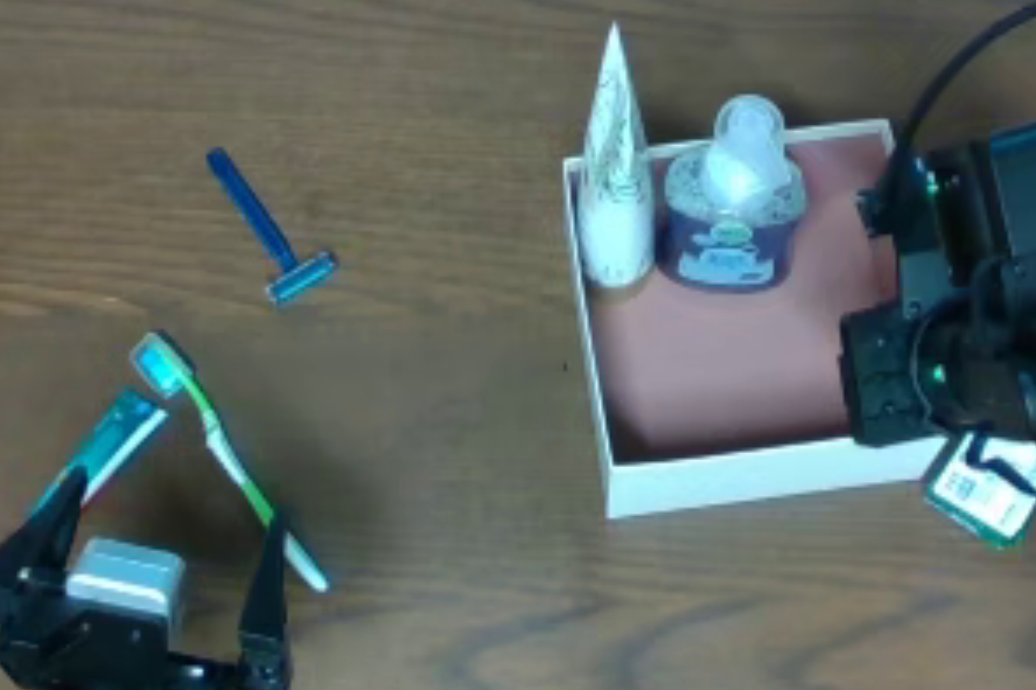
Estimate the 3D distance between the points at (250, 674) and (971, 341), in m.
0.349
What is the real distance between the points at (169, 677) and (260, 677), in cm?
4.8
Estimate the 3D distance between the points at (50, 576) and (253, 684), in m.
0.109
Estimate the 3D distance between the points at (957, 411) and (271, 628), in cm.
31.8
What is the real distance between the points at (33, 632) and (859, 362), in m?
0.388
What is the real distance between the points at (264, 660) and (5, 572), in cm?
11.9
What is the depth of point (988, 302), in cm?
70.6
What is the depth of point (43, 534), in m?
0.714
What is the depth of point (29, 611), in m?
0.690
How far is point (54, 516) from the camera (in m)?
0.722
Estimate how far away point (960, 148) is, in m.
0.644
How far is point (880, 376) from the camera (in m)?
0.745
